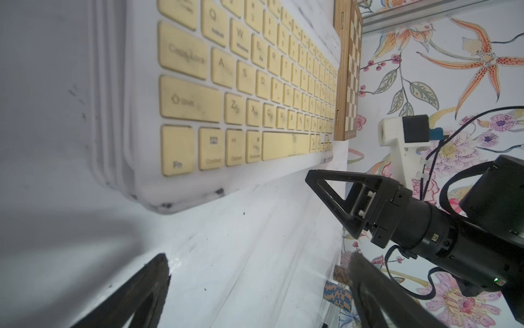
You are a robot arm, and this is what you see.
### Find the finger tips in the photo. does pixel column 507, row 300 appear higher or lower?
lower

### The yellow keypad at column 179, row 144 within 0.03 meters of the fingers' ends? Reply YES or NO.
NO

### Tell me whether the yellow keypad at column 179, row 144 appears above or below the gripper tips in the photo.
above

